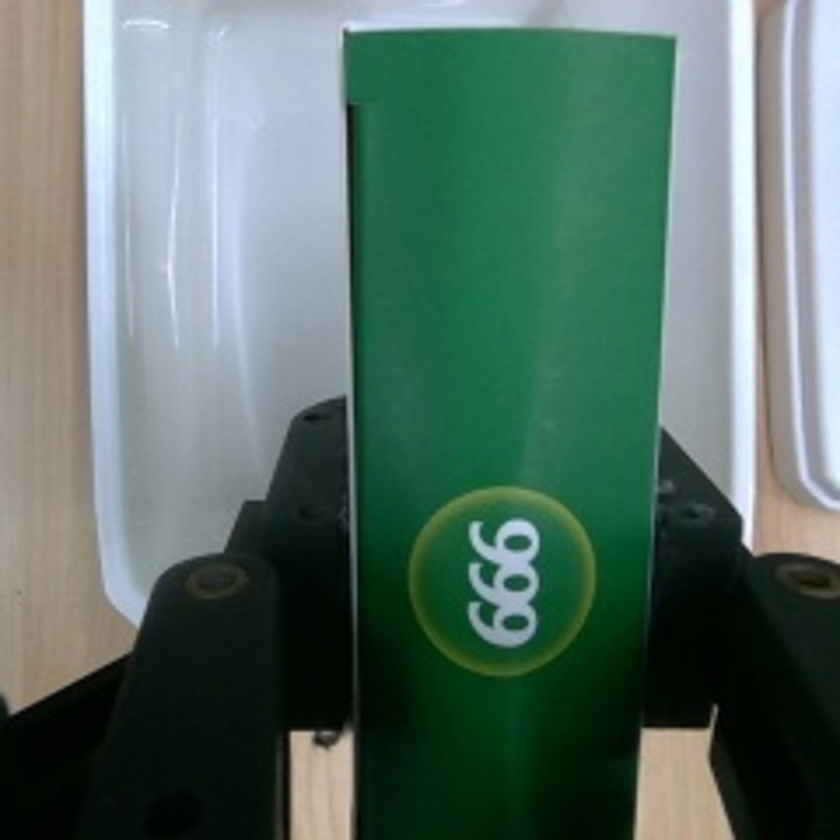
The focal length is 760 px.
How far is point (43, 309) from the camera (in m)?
0.31
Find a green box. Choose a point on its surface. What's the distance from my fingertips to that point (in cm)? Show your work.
Where the fingertips would meet: at (464, 463), depth: about 11.2 cm
Green box: at (512, 120), depth: about 6.4 cm
Forward = object depth - fingertip depth = 6.4 - 11.2 = -4.8 cm
Right of the fingertips: about 0.0 cm
Down from the fingertips: about -3.2 cm
Distance = sqrt(forward^2 + right^2 + down^2) = sqrt((-4.8)^2 + 0.0^2 + (-3.2)^2) = 5.8 cm
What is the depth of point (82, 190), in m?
0.31
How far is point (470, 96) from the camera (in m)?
0.06
